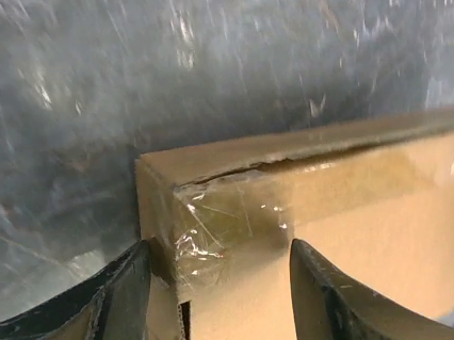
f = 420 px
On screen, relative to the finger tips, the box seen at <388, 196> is higher.
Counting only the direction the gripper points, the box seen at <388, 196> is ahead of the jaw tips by 3.2 centimeters.
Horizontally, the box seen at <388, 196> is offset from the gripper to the right.
